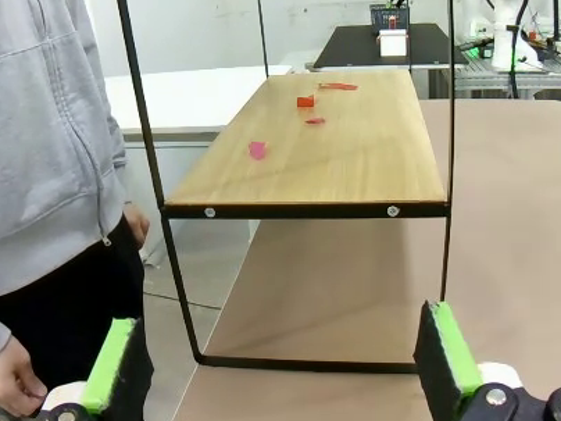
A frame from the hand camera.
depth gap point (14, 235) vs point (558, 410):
43.0 centimetres.
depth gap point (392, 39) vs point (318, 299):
139.1 centimetres.
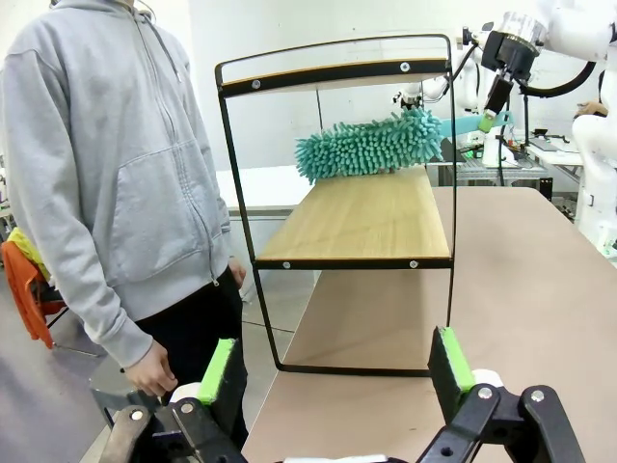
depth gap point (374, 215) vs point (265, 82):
15.1 centimetres.
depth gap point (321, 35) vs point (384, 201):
252.8 centimetres.
